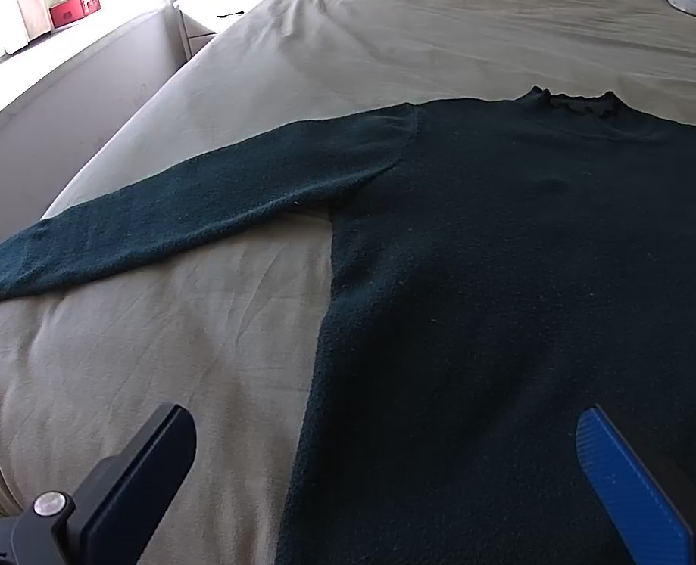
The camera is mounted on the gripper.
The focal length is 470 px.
Let me know the depth of the surface at [396, 419]. 225 mm
Compute the norm of the vector from the surface at [391, 79] to the surface at [694, 374]. 443 mm
Compute the depth of the surface at [339, 246] in camera coordinates. 304 mm
How far is the surface at [288, 107] from me, looking through this camera? 469 mm
What's the distance from my viewpoint to the surface at [391, 79]? 508 mm
Tell me how far into the scene the surface at [455, 229] sits, measured from the camera. 308 mm
The surface at [396, 419] from the surface at [690, 215], distance? 293 mm
